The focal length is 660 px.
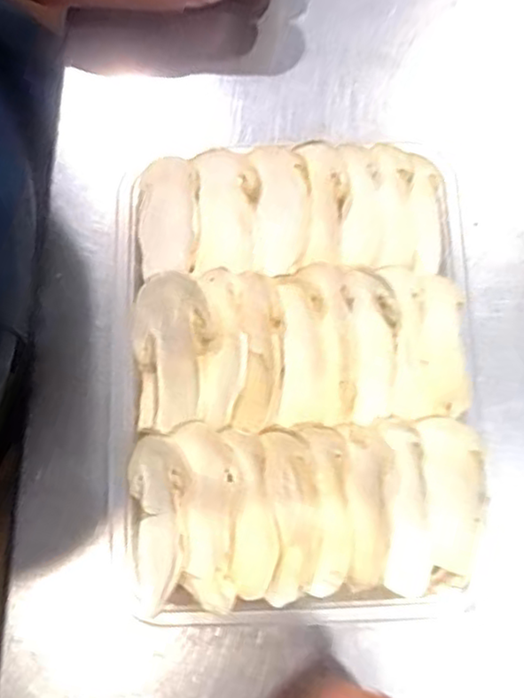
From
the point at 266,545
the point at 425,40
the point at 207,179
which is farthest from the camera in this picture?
the point at 425,40

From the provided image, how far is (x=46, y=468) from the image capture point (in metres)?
0.265

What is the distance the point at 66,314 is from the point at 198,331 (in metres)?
0.073

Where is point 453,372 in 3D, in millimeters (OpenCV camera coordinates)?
(70, 9, 238)

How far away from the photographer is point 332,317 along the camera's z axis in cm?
23.6

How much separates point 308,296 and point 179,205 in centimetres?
6.1

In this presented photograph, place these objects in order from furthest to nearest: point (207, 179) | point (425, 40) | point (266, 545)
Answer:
1. point (425, 40)
2. point (207, 179)
3. point (266, 545)

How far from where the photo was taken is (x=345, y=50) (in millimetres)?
644

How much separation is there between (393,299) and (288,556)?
9.8cm

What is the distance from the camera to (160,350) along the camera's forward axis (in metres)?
0.247

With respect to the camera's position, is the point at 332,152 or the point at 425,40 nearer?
the point at 332,152

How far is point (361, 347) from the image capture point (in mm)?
238

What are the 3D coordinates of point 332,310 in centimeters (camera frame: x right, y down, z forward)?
(2.5, -1.4, 23.6)

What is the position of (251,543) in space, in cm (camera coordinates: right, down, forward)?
(-0.4, 6.7, 22.8)

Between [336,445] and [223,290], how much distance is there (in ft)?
0.226

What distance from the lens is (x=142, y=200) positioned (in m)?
0.259

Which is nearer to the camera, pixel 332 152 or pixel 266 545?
pixel 266 545

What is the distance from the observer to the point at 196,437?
23.4 centimetres

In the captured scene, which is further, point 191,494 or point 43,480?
point 43,480

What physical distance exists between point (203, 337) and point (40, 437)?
87mm

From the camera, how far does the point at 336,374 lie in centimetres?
23.4

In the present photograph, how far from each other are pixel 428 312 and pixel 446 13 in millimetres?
423

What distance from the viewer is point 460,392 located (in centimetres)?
23.9
